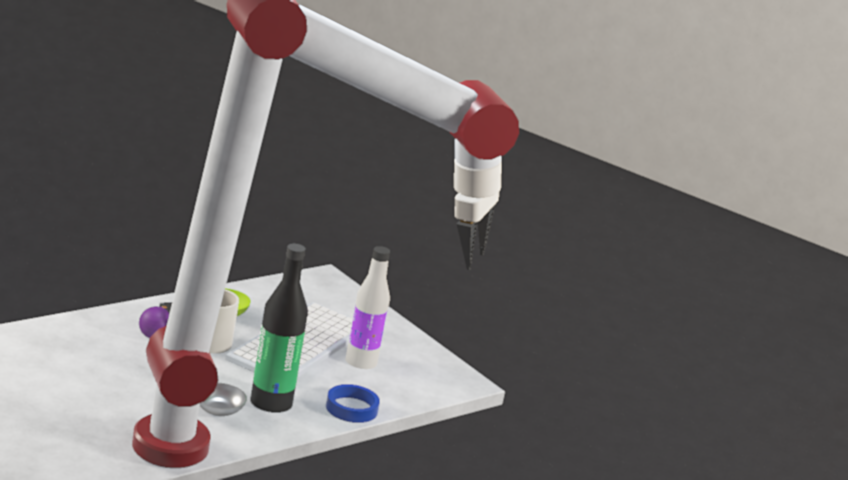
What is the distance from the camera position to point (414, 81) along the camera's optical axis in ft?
8.758

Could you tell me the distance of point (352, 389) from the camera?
3106mm

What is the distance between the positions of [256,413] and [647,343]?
2.184 meters

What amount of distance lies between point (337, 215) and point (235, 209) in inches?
108.45

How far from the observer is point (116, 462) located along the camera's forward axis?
9.163 feet

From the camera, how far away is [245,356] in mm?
3148

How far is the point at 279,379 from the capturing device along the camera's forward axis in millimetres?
2992

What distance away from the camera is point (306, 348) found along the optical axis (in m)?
3.219

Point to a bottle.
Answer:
(281, 339)

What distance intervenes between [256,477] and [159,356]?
1287mm

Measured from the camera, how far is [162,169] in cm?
550.1

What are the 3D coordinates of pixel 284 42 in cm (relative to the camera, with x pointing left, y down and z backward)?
(20.4, -28.8, -254.7)

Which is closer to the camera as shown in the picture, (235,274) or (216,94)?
(235,274)

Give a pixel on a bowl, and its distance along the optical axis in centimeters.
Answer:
(225, 400), 301.8 centimeters

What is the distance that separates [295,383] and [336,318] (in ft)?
1.124

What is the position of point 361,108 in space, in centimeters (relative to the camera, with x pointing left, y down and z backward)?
(22.7, -47.7, -632.3)

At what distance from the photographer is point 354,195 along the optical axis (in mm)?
5584

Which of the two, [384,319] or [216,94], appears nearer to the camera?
[384,319]

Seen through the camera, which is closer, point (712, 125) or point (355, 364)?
point (355, 364)
